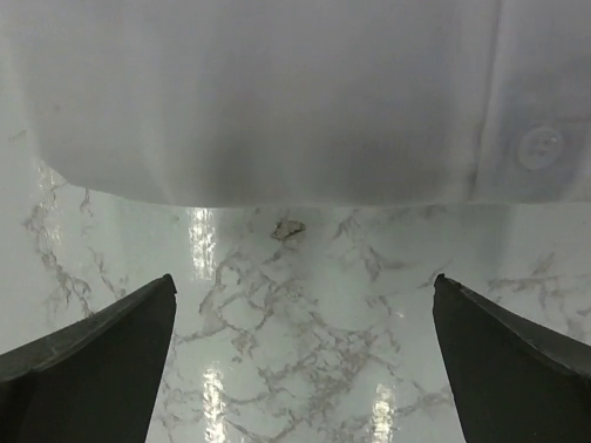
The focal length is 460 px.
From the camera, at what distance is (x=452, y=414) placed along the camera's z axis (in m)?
0.190

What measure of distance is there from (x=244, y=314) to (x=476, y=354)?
3.93 inches

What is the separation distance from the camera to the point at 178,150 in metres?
0.126

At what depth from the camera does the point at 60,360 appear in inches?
3.30

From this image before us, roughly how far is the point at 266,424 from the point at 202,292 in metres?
0.071

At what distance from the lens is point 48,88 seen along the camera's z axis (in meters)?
0.124

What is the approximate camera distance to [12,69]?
163 millimetres

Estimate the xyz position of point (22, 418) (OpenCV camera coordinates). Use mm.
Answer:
(-42, 31, 71)

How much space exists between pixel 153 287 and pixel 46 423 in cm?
5.9

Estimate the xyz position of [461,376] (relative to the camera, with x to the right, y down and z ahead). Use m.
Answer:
(0.045, 0.042, 0.122)

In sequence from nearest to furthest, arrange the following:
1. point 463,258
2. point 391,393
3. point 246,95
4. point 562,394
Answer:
point 562,394 → point 246,95 → point 463,258 → point 391,393

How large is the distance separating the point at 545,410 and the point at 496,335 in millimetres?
22

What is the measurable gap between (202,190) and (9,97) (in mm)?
90

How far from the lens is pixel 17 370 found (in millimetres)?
78

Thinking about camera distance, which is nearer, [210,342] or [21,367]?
[21,367]

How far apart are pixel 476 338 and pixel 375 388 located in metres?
0.090

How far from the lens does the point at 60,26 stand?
0.118 metres

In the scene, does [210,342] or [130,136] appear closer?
[130,136]

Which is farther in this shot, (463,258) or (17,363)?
(463,258)

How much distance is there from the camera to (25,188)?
18.0 cm

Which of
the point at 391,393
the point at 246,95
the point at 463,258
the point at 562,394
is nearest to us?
the point at 562,394

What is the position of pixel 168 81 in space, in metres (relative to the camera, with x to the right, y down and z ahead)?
(-0.033, -0.036, 0.120)

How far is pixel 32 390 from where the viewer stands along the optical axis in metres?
0.074
